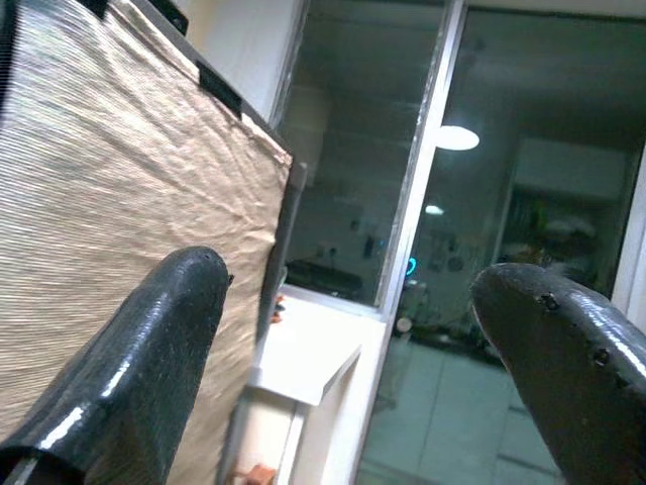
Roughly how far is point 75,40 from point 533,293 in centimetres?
25.8

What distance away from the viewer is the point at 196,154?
32.0 cm

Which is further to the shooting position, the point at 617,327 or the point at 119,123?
the point at 119,123

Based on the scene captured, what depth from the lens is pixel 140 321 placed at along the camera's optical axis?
64 millimetres

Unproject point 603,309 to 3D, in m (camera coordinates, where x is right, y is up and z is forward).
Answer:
(0.047, -0.012, 0.068)

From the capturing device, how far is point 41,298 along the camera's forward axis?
23.9 centimetres

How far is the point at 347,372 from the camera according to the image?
1.054 meters

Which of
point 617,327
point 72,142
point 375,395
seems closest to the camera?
point 617,327

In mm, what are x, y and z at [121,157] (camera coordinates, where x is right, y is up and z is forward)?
(-132, 54, 267)

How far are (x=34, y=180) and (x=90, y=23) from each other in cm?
9.4

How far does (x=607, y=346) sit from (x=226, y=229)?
351 millimetres

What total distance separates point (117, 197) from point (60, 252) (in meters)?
0.048

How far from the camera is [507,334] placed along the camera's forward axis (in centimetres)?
8.6

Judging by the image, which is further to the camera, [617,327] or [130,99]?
[130,99]

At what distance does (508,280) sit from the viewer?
0.086 m

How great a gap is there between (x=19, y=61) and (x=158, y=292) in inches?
7.91

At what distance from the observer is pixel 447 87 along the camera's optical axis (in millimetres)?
1175

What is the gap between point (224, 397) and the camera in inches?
17.86

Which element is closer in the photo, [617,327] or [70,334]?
[617,327]

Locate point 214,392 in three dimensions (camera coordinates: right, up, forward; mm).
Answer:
(-113, -162, 426)

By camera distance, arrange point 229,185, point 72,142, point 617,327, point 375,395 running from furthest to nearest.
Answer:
point 375,395 > point 229,185 > point 72,142 > point 617,327

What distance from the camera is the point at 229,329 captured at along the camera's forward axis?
1.417 ft

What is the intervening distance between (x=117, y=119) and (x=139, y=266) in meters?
0.100
